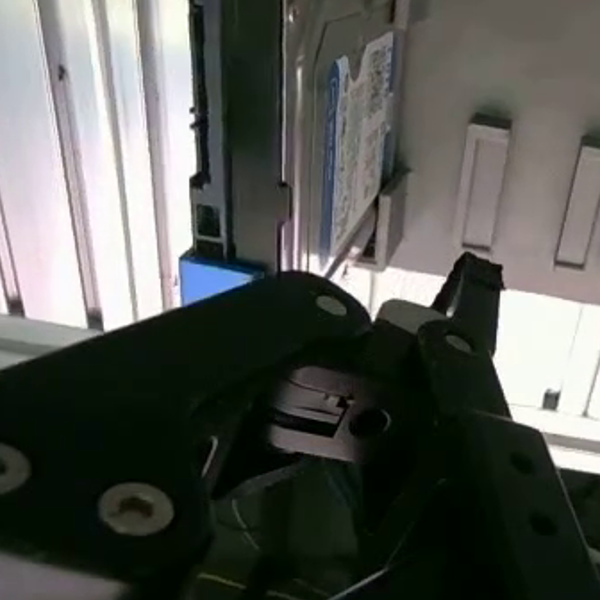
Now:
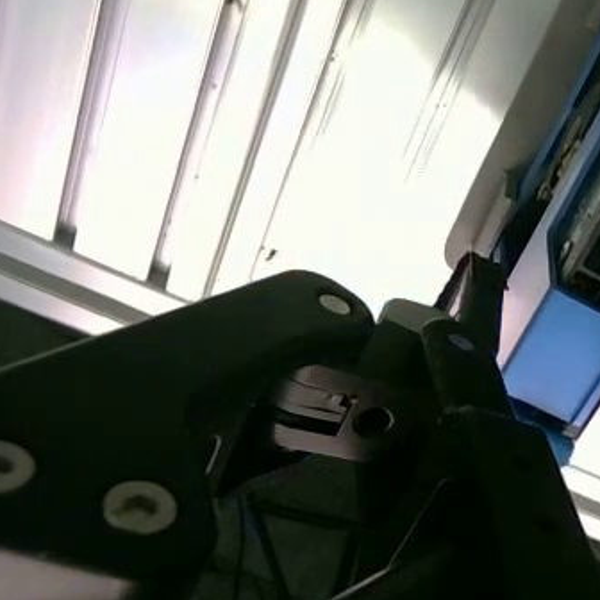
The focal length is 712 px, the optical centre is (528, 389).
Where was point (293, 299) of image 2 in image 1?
on the gripper
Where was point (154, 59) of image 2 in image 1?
[20, 144]
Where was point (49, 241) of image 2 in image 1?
[5, 314]
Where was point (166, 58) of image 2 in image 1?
[28, 140]
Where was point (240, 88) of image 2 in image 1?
[91, 147]
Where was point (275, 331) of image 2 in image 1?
on the gripper
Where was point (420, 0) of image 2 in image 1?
hidden
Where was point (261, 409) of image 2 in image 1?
on the gripper
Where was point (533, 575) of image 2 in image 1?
on the gripper
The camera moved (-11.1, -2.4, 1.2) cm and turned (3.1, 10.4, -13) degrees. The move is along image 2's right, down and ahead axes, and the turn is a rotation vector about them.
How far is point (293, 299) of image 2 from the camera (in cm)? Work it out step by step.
In image 1: it moves with the camera, so can't triangulate
Depth ~ 10.0 cm
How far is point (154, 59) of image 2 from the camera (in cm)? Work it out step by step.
In image 1: (20, 144)
Lens distortion: too large to triangulate
Depth ~ 26.5 cm
